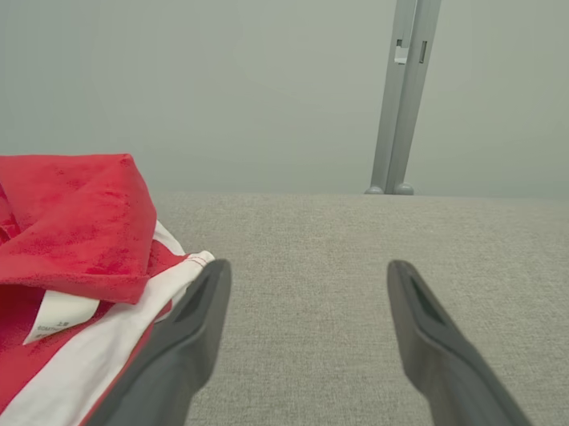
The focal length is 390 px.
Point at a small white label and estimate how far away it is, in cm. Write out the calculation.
Location: (66, 311)
Opposite edges: (48, 290), (64, 329)
Size in the image = √((64 - 48)² + (329 - 290)²) = 42 px
True size ≈ 2.2 cm
Distance from the camera = focal length × true size / size in the image = 390 × 2.2 / 42 = 20.4 cm
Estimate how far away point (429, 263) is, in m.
0.33
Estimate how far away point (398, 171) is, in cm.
78.5
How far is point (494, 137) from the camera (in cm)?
75.2
